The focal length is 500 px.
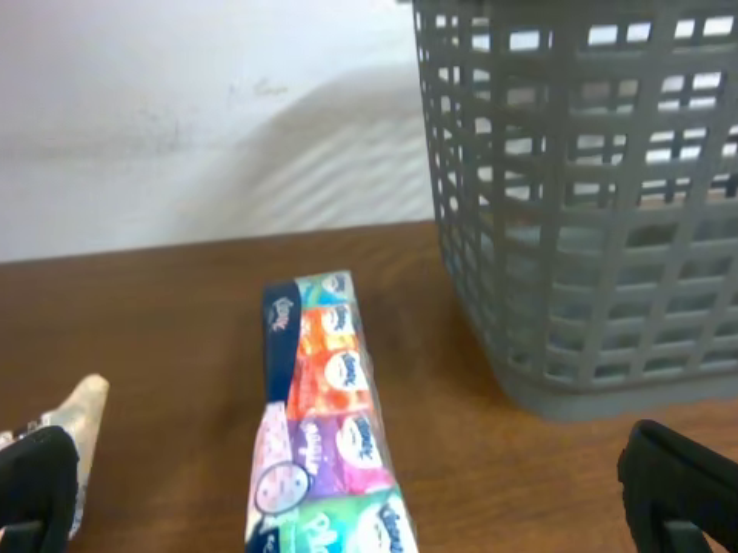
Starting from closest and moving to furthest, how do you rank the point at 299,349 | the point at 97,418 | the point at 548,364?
the point at 97,418 < the point at 548,364 < the point at 299,349

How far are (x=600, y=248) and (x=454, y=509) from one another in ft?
0.537

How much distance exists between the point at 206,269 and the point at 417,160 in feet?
0.910

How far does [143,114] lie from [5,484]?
55.1 cm

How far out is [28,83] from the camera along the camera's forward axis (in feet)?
1.710

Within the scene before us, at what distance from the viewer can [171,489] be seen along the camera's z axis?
304mm

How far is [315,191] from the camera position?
0.609 meters

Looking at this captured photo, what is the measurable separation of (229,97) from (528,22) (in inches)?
16.64

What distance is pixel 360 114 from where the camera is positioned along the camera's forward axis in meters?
0.570

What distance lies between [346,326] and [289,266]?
228 millimetres

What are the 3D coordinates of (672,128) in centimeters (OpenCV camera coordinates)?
(12.8, -6.3, 20.9)

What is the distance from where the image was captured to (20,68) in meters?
0.513

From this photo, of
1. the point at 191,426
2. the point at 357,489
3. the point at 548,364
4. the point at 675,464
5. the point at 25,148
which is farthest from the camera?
the point at 25,148

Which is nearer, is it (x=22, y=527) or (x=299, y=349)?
(x=22, y=527)

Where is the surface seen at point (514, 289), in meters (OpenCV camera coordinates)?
(0.084, 0.008, 0.288)

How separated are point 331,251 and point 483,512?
361 mm

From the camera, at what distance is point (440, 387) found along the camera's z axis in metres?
0.368

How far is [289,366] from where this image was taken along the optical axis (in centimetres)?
30.7

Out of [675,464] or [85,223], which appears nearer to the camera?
[675,464]

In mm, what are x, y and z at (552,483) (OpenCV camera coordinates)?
(108, 122, 291)

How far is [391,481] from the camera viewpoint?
234 mm

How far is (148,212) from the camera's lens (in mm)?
602

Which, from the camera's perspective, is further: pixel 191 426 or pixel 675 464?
pixel 191 426
